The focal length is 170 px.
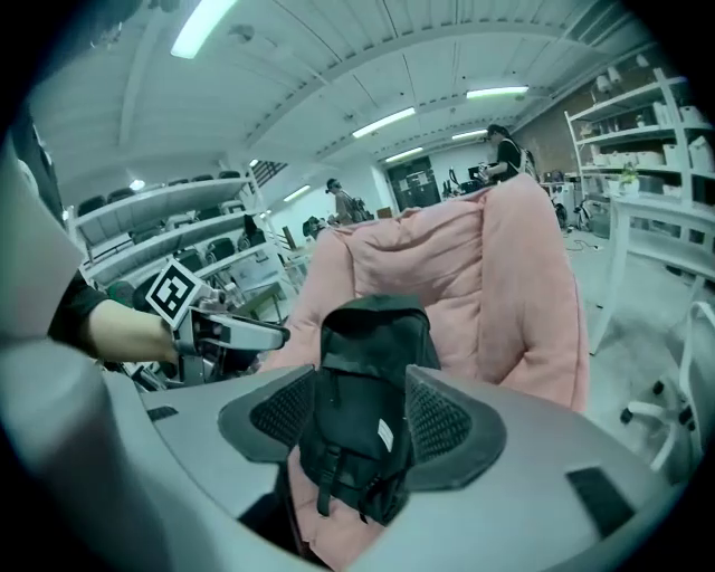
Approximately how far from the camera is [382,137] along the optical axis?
12.129ft

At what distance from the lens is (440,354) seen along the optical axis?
1.133 ft

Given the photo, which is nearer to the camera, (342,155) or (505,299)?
(505,299)

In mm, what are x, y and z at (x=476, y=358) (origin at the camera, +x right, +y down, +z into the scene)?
(239, 152, 289)

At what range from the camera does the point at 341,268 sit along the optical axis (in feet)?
1.72

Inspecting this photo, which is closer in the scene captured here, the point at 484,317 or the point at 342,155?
the point at 484,317

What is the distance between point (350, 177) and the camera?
15.196ft

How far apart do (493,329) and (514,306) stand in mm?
64

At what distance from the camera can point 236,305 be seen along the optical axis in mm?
1034

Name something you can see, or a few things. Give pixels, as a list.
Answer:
- backpack [363,390]

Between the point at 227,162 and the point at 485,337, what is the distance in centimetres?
347.3

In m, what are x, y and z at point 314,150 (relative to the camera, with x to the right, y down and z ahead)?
(-1.091, -3.234, 3.384)

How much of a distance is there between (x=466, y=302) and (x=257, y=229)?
2.21 m

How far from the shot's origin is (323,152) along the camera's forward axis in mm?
3618

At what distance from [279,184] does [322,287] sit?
18.472 ft

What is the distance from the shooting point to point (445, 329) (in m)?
0.35

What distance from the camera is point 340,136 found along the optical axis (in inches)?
126.33

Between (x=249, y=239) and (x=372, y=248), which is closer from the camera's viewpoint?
(x=372, y=248)
